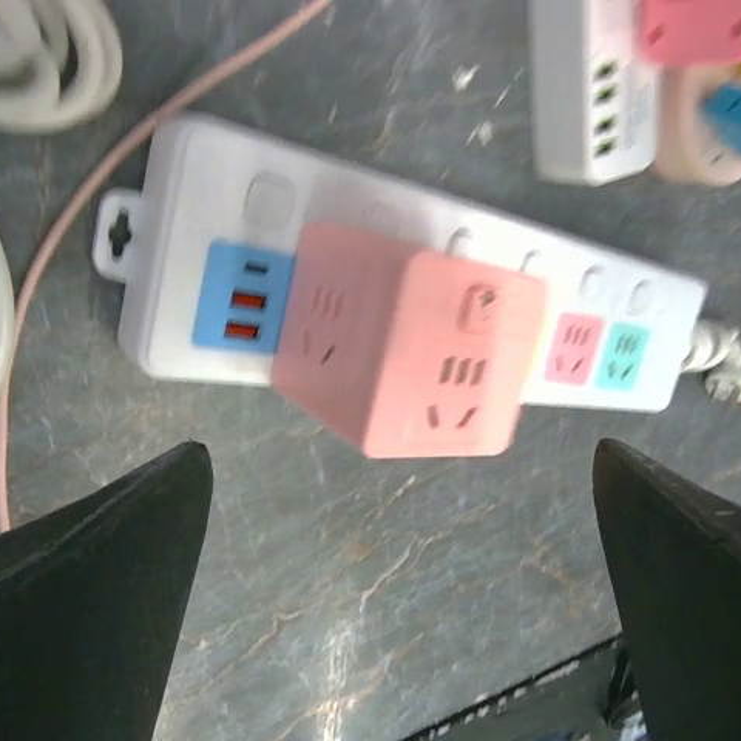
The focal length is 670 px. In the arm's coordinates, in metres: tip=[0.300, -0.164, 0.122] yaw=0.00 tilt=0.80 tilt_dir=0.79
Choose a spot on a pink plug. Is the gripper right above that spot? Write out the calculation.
Pink plug: pixel (412, 324)
Where the gripper would land: (240, 355)
Error right in the picture ~ 0.026 m
Error up in the picture ~ 0.019 m
Picture right, in the arm's axes = (cos(yaw), sin(yaw)) = (cos(0.00), sin(0.00)) = (1.000, 0.000)
Picture up, in the arm's axes = (-sin(yaw), cos(yaw)) = (0.000, 1.000)
Move = error right * picture right + error up * picture up = 0.026 * (1.000, 0.000) + 0.019 * (0.000, 1.000) = (0.026, 0.019) m
Target = tip + move = (0.300, -0.164) + (0.026, 0.019) = (0.326, -0.145) m
Distance to move = sqrt(0.026**2 + 0.019**2) = 0.032 m
Lined up (within 0.02 m)? 0.032 >= 0.02, so no
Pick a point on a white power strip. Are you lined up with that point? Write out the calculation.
White power strip: pixel (595, 84)
Where the gripper would land: (240, 355)
Error right in the picture ~ 0.162 m
Error up in the picture ~ 0.086 m
Picture right, in the arm's axes = (cos(yaw), sin(yaw)) = (cos(0.00), sin(0.00)) = (1.000, 0.000)
Picture up, in the arm's axes = (-sin(yaw), cos(yaw)) = (0.000, 1.000)
Move = error right * picture right + error up * picture up = 0.162 * (1.000, 0.000) + 0.086 * (0.000, 1.000) = (0.162, 0.086) m
Target = tip + move = (0.300, -0.164) + (0.162, 0.086) = (0.462, -0.078) m
Distance to move = sqrt(0.162**2 + 0.086**2) = 0.183 m
Lined up (within 0.02 m)? 0.183 >= 0.02, so no
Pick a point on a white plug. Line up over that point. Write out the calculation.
White plug: pixel (693, 158)
Where the gripper would land: (240, 355)
Error right in the picture ~ 0.244 m
Error up in the picture ~ 0.055 m
Picture right, in the arm's axes = (cos(yaw), sin(yaw)) = (cos(0.00), sin(0.00)) = (1.000, 0.000)
Picture up, in the arm's axes = (-sin(yaw), cos(yaw)) = (0.000, 1.000)
Move = error right * picture right + error up * picture up = 0.244 * (1.000, 0.000) + 0.055 * (0.000, 1.000) = (0.244, 0.055) m
Target = tip + move = (0.300, -0.164) + (0.244, 0.055) = (0.544, -0.109) m
Distance to move = sqrt(0.244**2 + 0.055**2) = 0.250 m
Lined up already (within 0.02 m)? 0.250 >= 0.02, so no
